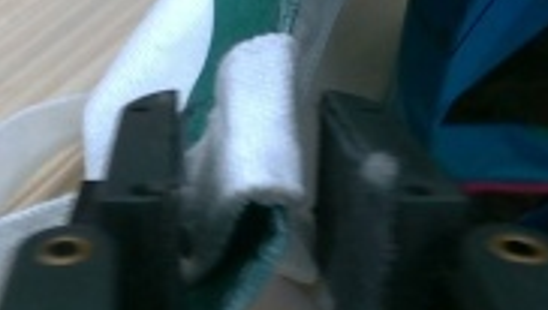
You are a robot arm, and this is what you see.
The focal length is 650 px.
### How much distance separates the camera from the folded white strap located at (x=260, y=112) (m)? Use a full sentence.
From the lens, the folded white strap located at (x=260, y=112) is about 0.089 metres away.

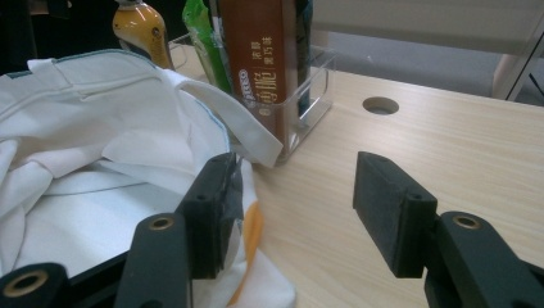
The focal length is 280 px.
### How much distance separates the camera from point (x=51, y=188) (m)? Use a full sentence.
From the lens, point (x=51, y=188) is about 0.299 metres away.

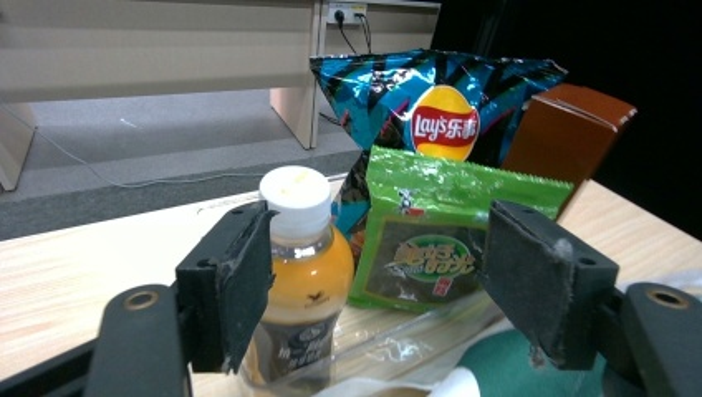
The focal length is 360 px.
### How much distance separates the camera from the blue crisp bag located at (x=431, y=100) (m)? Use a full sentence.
From the lens, the blue crisp bag located at (x=431, y=100) is about 0.241 metres away.

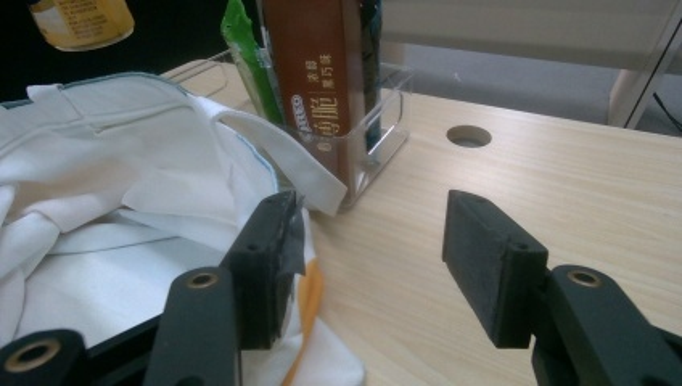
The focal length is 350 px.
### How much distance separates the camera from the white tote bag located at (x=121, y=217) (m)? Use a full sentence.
From the lens, the white tote bag located at (x=121, y=217) is about 0.320 metres away.

